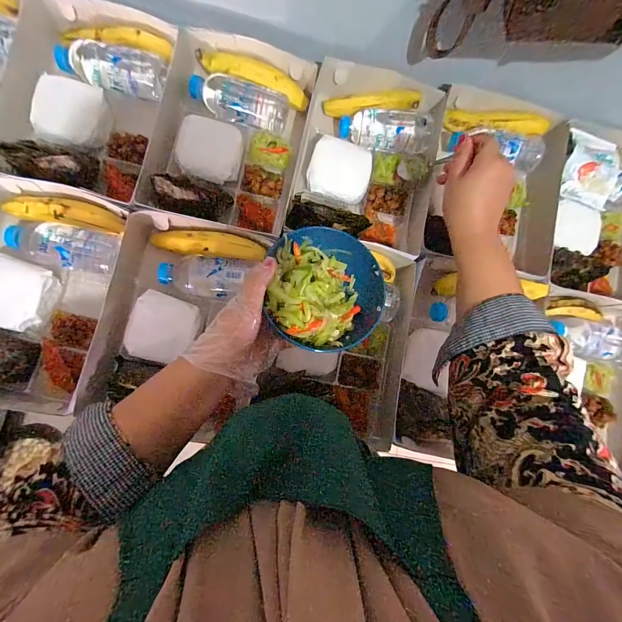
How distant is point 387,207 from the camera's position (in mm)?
519

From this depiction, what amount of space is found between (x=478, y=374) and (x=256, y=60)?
21.27 inches

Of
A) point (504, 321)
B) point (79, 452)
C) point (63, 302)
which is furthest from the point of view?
point (63, 302)

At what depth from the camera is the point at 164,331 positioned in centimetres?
44.9

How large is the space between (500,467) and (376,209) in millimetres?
388

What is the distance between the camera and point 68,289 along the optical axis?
0.473 meters

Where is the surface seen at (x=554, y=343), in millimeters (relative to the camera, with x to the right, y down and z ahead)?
(247, 33, 327)

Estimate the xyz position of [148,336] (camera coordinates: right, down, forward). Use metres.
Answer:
(-0.223, 0.035, 0.444)

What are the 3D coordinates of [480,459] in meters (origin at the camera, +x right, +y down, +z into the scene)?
(0.160, 0.141, 0.305)

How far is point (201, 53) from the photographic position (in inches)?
19.05

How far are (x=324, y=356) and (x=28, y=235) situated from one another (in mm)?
434

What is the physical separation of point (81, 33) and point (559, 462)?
77.8 centimetres

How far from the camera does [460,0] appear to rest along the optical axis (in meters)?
0.385

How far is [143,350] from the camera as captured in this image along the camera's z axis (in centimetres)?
44.1

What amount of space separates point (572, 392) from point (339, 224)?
33.7 cm

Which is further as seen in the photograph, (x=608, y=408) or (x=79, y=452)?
(x=608, y=408)

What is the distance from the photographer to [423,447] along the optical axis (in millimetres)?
453

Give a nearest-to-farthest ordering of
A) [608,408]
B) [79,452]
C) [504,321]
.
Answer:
[79,452]
[504,321]
[608,408]

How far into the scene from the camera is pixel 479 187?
365mm

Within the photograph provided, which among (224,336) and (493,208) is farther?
(493,208)

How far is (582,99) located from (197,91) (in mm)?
1054

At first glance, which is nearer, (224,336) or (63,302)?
(224,336)

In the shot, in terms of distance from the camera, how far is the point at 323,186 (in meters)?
0.504
